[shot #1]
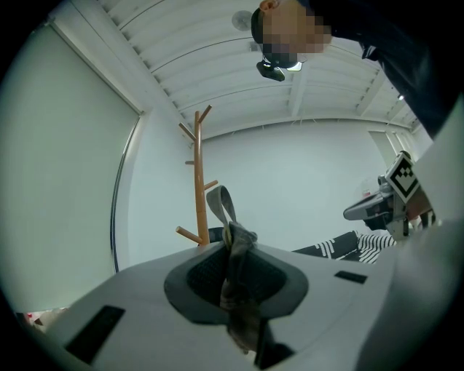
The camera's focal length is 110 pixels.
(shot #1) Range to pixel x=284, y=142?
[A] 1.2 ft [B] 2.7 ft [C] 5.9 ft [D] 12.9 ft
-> C
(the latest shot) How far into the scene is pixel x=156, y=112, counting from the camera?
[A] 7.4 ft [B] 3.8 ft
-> B
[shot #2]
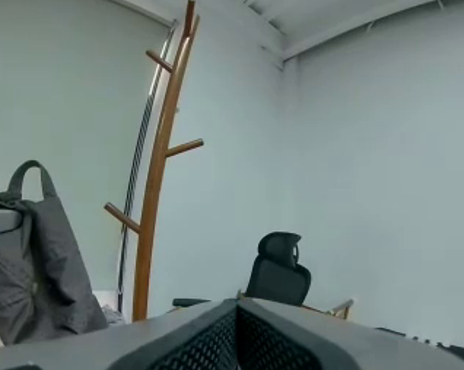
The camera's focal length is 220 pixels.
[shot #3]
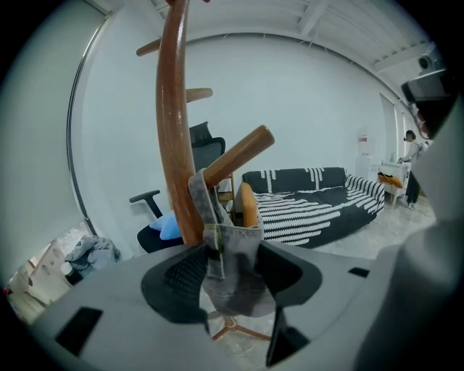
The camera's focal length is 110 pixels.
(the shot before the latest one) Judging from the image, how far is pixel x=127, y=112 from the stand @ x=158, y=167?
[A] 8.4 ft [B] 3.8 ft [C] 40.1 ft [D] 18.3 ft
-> B
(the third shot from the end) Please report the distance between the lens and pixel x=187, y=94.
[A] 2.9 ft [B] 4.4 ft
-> B
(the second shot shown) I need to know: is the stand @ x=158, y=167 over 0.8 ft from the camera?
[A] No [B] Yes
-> B
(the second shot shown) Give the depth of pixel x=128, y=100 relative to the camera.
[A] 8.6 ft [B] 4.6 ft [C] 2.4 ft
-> B
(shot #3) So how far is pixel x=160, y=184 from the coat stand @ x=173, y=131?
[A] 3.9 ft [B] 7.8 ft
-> A
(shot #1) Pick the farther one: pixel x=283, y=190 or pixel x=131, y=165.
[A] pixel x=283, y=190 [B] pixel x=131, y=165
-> A
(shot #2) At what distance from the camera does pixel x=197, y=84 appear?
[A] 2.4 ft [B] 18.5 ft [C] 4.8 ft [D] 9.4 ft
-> C
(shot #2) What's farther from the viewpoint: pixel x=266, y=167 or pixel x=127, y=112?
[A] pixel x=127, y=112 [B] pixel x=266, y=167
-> B
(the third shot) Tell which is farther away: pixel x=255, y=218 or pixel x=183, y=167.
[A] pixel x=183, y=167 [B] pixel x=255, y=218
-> B
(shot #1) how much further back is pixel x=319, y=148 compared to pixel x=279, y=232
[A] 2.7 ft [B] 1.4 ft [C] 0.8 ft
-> C
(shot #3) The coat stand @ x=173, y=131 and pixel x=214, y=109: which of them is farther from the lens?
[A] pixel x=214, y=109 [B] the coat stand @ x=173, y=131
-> A
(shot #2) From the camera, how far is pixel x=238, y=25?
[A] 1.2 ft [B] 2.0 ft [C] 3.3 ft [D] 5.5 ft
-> D
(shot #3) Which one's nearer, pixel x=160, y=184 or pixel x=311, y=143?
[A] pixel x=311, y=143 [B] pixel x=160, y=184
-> B
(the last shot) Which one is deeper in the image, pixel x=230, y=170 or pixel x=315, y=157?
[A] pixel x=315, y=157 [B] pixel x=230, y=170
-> A
